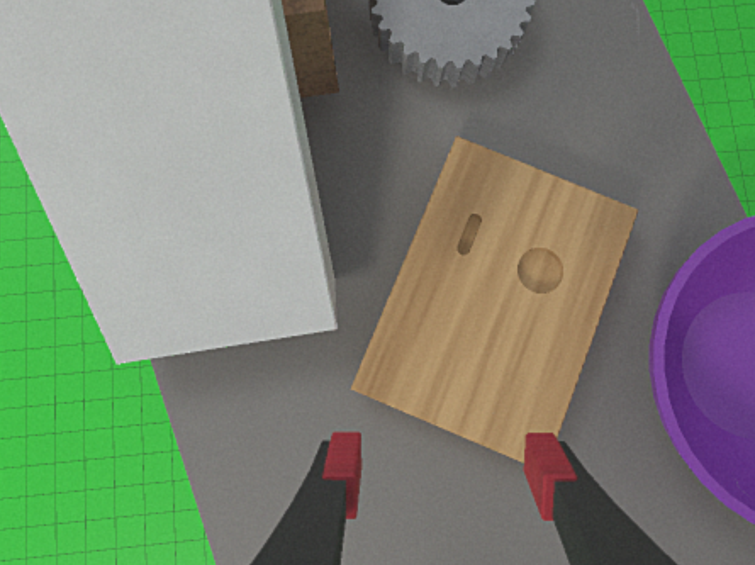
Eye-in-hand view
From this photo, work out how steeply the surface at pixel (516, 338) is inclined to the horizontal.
~0 deg
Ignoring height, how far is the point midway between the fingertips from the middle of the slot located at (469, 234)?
~57 millimetres
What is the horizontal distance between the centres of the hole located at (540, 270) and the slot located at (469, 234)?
~25 millimetres
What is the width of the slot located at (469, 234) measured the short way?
~4 millimetres
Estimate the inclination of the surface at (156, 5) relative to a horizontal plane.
~39 deg
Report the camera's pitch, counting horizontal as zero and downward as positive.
~85 deg
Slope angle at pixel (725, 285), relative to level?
~36 deg
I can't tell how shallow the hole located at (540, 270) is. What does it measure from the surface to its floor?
~4 millimetres
